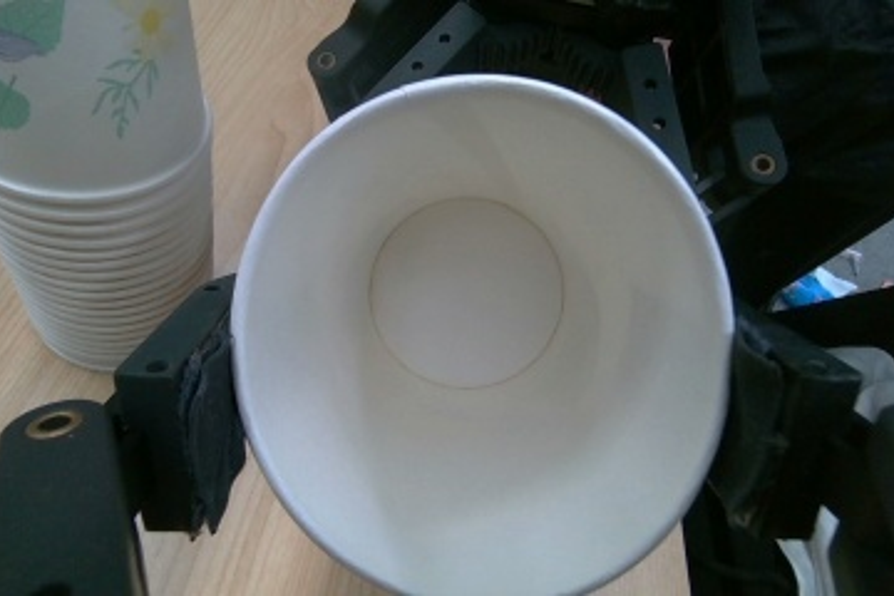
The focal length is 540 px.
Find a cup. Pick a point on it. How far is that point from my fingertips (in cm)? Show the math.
Where the fingertips would meet: at (443, 333), depth ≈ 11.4 cm
Cup: at (468, 284), depth ≈ 13.3 cm
Forward = object depth - fingertip depth = 13.3 - 11.4 = 1.9 cm
Right of the fingertips ≈ 0.8 cm
Down from the fingertips ≈ -1.1 cm
Distance = √(forward² + right² + down²) = √(1.9² + 0.8² + (-1.1)²) = 2.3 cm
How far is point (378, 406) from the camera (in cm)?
11.5
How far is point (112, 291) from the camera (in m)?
0.18
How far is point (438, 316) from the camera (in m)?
0.14
